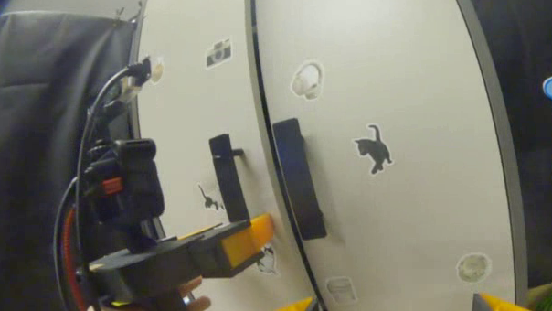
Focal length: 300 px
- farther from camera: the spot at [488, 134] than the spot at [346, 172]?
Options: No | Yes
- No
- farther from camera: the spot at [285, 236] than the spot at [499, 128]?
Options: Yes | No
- Yes
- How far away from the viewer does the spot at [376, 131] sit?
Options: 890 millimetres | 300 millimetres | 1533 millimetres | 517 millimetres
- 300 millimetres
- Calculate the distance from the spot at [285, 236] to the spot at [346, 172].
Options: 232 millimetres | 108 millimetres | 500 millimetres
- 108 millimetres
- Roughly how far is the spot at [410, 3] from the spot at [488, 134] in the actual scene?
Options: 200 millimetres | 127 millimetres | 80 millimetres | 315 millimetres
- 200 millimetres
